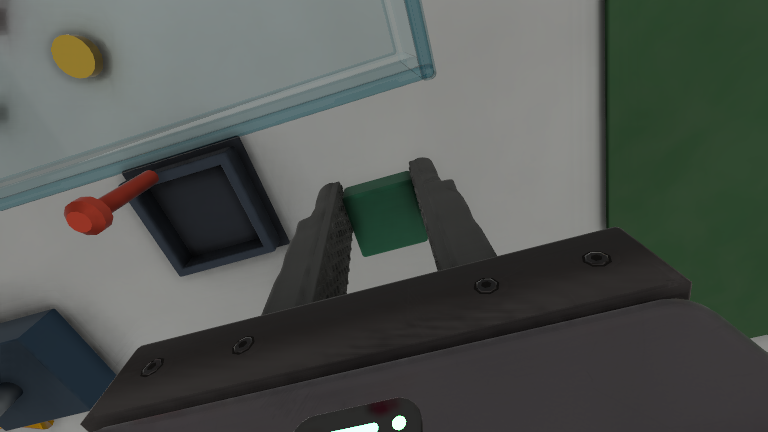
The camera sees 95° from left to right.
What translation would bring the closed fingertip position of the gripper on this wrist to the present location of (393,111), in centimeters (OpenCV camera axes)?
(0.9, -6.6, 8.0)

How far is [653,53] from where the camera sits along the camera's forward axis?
0.245 meters

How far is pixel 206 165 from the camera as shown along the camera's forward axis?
0.256 metres

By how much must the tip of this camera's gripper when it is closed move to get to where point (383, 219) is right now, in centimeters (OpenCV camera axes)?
(0.2, 1.4, -0.9)

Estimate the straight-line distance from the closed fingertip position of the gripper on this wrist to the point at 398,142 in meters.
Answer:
0.102

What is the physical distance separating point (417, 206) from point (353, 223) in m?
0.033

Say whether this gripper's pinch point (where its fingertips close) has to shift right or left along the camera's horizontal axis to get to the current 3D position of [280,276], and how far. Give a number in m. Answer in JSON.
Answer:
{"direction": "left", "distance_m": 0.031}

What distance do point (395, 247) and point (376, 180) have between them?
0.118ft

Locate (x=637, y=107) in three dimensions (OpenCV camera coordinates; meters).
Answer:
(0.188, -0.080, 0.261)

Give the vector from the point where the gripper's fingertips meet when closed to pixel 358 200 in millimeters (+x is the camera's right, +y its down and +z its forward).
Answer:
(-10, 5, -14)

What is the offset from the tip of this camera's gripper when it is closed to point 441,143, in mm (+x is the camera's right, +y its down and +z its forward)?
(47, -44, 92)

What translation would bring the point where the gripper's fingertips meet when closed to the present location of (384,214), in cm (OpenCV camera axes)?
(0.2, 1.2, -1.0)

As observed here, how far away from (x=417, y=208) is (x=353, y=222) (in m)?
0.033

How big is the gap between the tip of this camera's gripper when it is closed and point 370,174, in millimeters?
104

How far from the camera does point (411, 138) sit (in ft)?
0.901

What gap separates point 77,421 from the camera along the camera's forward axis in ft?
1.347

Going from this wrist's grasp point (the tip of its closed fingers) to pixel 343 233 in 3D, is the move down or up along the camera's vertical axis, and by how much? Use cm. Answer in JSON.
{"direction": "down", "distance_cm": 2.0}

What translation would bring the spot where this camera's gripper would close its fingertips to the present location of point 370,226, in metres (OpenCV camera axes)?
(-0.005, 0.018, -0.007)

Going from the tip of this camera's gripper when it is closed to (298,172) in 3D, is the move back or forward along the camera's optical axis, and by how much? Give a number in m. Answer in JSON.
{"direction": "forward", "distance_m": 0.099}

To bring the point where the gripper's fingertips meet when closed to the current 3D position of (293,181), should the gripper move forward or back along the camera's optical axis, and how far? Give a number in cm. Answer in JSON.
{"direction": "forward", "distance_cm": 10.2}
